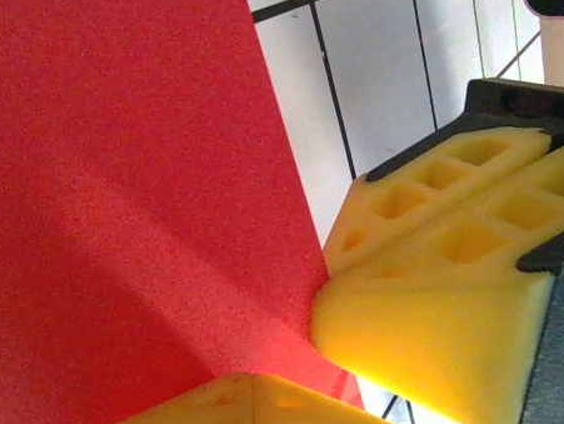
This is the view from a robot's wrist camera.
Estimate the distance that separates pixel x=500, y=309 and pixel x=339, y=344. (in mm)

29 mm or so.

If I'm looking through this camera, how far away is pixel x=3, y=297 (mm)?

Approximately 80 mm.

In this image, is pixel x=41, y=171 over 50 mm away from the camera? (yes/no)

yes

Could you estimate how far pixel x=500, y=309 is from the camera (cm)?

8.1 cm from the camera.

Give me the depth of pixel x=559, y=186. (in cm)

Depth: 10.0 cm.

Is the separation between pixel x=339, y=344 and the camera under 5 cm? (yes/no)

no

